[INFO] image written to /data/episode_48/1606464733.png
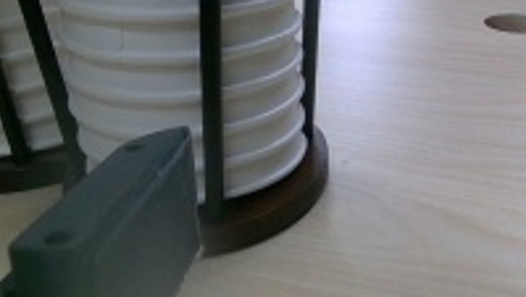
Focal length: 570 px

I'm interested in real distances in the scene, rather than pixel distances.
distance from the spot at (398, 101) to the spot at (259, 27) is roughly 6 inches
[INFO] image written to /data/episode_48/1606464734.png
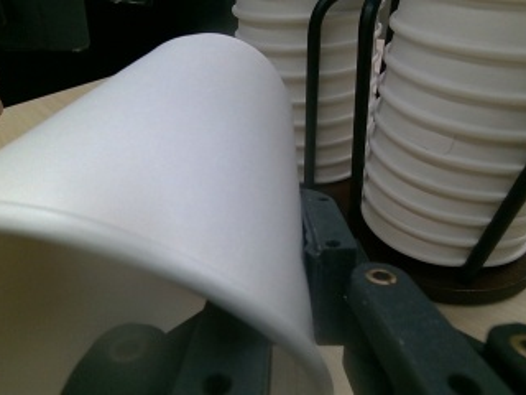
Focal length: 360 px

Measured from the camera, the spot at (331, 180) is 9 inches away.
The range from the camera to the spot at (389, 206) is 7 inches.
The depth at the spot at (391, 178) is 7 inches.
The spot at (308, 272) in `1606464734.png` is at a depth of 3 inches.
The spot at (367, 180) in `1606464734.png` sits 7 inches from the camera.
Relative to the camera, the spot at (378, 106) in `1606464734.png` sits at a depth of 7 inches.
